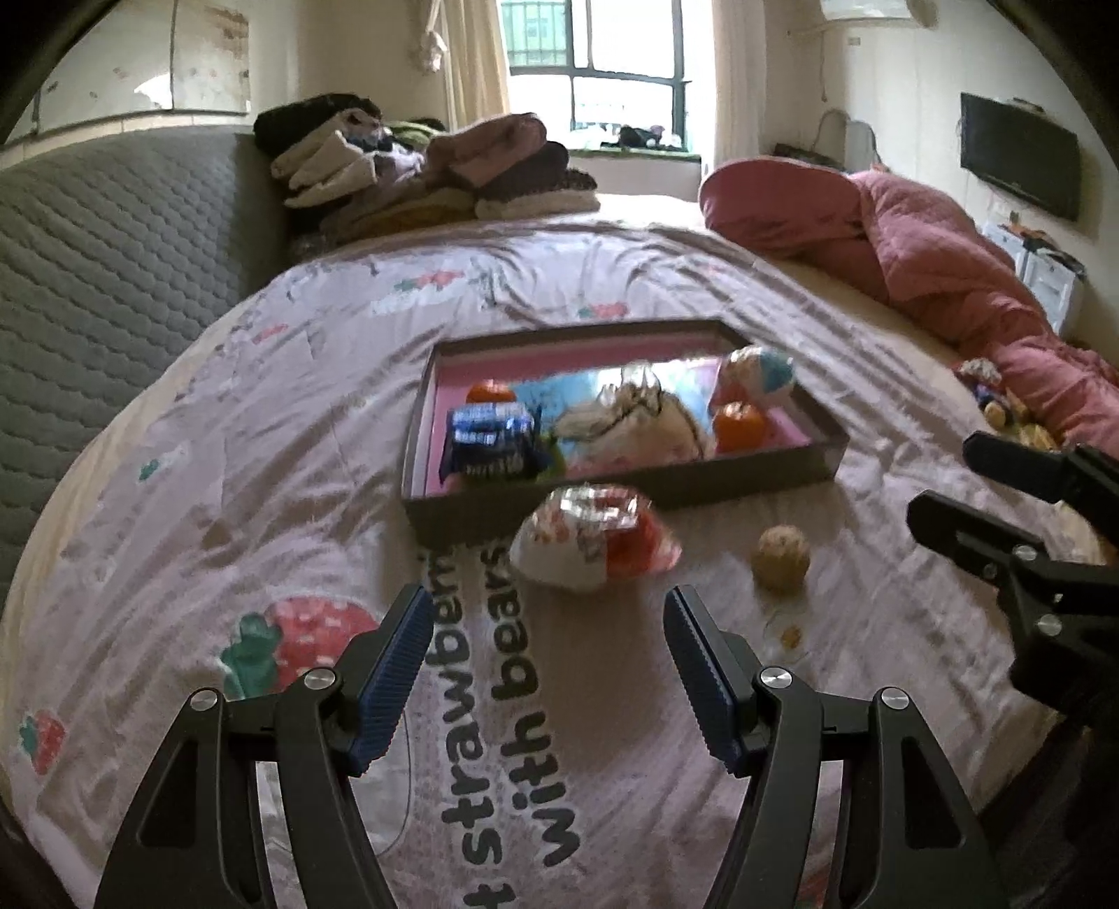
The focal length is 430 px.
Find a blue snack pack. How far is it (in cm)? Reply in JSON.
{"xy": [494, 441], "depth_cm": 23.8}
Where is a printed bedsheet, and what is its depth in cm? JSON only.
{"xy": [210, 490], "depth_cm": 28.1}
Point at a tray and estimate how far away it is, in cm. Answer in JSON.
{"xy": [723, 479], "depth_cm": 25.1}
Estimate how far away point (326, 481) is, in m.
0.292
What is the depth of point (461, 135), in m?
0.950
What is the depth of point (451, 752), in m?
0.157
